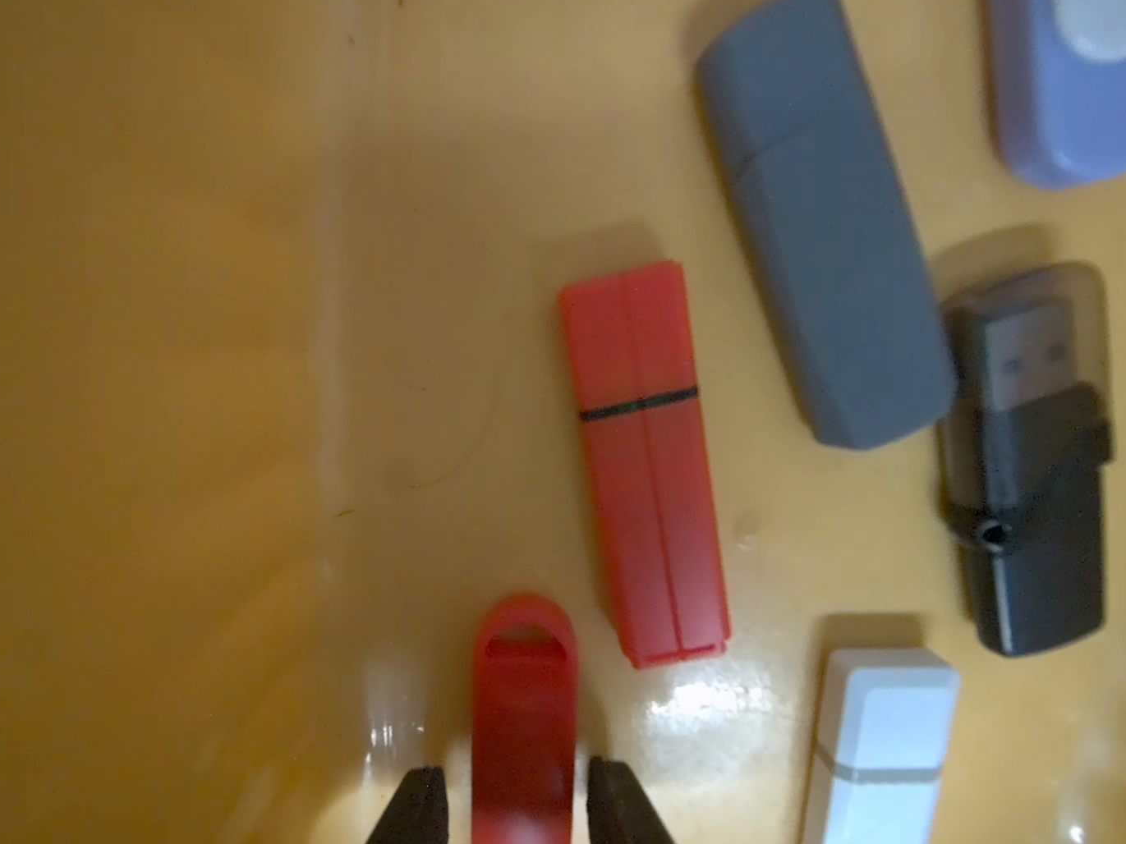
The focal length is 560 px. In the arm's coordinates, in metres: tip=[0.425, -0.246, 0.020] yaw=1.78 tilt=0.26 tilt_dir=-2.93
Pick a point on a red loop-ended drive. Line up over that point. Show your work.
Red loop-ended drive: pixel (520, 745)
Spot straight below the gripper: (507, 787)
Offset right in the image ≈ 0.002 m
Offset up in the image ≈ 0.009 m
Image right, in the arm's axes = (cos(yaw), sin(yaw)) = (cos(1.78), sin(1.78)) = (-0.208, 0.978)
Image up, in the arm's axes = (-sin(yaw), cos(yaw)) = (-0.978, -0.208)
Move = offset right × image right + offset up × image up = 0.002 × (-0.208, 0.978) + 0.009 × (-0.978, -0.208) = (-0.009, 0.000) m
Goal = tip + move = (0.425, -0.246) + (-0.009, 0.000) = (0.416, -0.246) m
Distance to move = √((-0.009)² + 0.000²) = 0.009 m
Lined up to begin with (within 0.02 m)? 0.009 < 0.02, so yes
